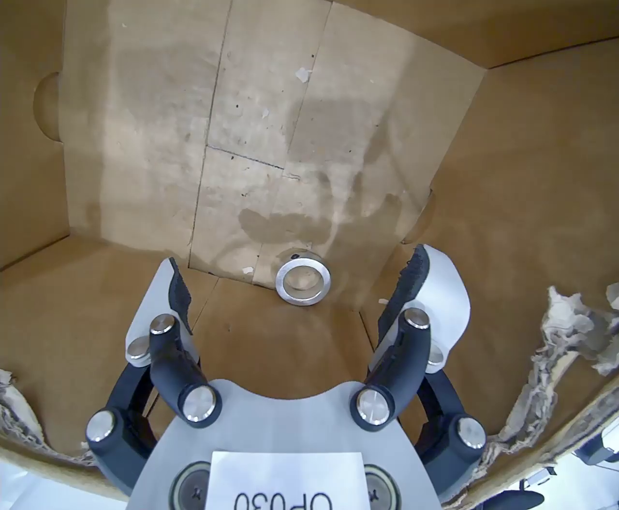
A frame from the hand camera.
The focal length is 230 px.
Question: Is pixel (434, 170) less than 810 mm out from the lens? Return JSON.
Answer: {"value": true}

Question: Who's closer to the camera, pixel (313, 162) or pixel (381, 262)? Return JSON.
Answer: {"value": "pixel (313, 162)"}

Question: What's the distance to pixel (422, 144) from the camera position (millimetres)? A rough figure will do. Return JSON.
Answer: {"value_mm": 455}

Question: How far away from the viewer does pixel (182, 175) sit (millimetres)? A rough figure will do. Return JSON.
Answer: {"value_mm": 476}

